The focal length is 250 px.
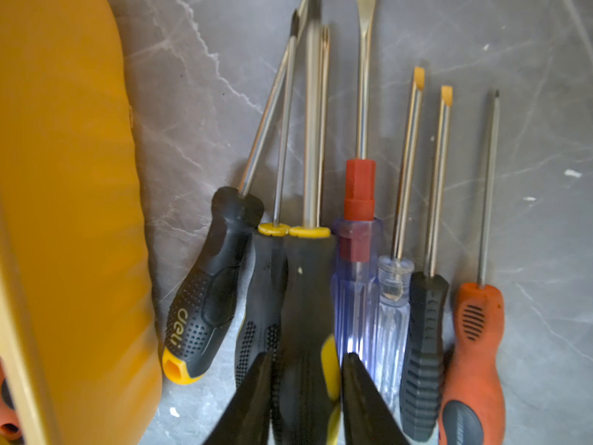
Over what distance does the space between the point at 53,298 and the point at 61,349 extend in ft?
0.049

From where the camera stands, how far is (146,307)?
0.390 feet

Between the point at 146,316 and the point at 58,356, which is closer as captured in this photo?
the point at 58,356

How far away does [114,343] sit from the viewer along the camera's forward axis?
0.318 ft

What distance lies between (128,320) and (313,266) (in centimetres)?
8.3

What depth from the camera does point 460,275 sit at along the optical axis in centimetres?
11.4

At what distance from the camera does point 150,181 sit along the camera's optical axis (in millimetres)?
118

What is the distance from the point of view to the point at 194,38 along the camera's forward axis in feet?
0.336

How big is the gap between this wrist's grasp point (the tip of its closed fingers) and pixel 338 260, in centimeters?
4.0

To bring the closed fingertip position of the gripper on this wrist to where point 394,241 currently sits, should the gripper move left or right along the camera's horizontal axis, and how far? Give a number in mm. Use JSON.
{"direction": "right", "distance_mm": 42}

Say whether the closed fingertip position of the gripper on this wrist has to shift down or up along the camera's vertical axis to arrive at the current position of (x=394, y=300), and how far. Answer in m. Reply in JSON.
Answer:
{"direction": "up", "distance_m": 0.020}

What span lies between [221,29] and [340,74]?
0.051 metres

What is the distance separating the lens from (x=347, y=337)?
10.4cm

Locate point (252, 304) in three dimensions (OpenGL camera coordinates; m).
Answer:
(-0.018, -0.032, -0.104)

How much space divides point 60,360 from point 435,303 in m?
0.131

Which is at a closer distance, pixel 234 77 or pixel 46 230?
pixel 46 230

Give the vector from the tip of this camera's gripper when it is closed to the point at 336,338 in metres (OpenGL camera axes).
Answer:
(0.016, 0.005, -0.011)

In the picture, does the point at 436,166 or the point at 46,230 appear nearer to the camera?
the point at 46,230

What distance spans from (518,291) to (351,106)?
108mm

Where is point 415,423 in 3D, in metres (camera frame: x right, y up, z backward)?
(0.053, -0.084, -0.110)

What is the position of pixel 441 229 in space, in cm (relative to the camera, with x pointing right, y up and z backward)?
(6.5, -0.3, -11.0)

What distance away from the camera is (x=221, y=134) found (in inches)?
4.33

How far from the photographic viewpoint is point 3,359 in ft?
0.209

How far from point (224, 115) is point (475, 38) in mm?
102

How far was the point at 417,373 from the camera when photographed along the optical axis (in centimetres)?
10.7

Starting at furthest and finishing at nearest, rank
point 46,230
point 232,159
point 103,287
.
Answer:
point 232,159, point 103,287, point 46,230

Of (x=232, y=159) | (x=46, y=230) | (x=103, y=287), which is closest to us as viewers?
(x=46, y=230)
